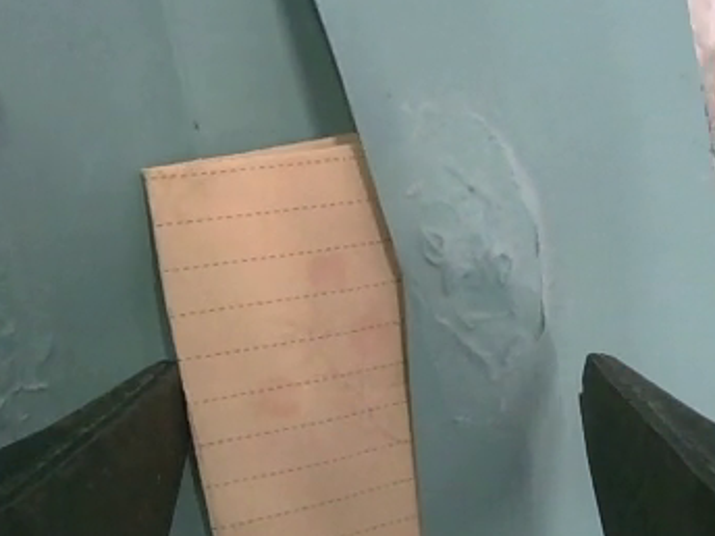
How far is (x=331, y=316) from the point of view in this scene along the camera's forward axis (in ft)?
0.500

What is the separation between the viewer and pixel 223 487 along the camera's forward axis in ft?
0.488

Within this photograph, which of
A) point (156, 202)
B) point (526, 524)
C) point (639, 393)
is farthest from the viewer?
point (526, 524)

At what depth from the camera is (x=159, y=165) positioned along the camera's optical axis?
0.154m

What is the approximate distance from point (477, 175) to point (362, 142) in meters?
0.024

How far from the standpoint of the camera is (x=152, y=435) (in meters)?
0.130

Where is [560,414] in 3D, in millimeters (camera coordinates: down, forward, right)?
(31, 167, 42)

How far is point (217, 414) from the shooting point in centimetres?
14.7

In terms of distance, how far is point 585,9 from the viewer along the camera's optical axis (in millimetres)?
174

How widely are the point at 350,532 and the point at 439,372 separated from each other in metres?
0.035

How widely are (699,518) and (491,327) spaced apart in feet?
0.250

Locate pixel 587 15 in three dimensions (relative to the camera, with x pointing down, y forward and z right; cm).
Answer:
(-5.5, 17.4, 5.0)

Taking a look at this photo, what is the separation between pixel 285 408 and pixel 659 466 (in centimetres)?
7.2

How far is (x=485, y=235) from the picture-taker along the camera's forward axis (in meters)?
0.160

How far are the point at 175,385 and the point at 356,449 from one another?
37 millimetres

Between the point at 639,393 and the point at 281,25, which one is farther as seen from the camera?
the point at 281,25

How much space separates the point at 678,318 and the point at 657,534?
0.087 metres

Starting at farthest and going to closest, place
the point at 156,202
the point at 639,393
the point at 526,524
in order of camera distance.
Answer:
the point at 526,524, the point at 156,202, the point at 639,393

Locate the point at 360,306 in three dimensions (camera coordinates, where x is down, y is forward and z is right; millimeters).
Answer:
(7, 154, 1)

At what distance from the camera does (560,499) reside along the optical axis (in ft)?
0.559

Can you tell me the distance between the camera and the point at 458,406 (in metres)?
0.161

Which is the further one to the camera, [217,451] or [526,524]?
[526,524]
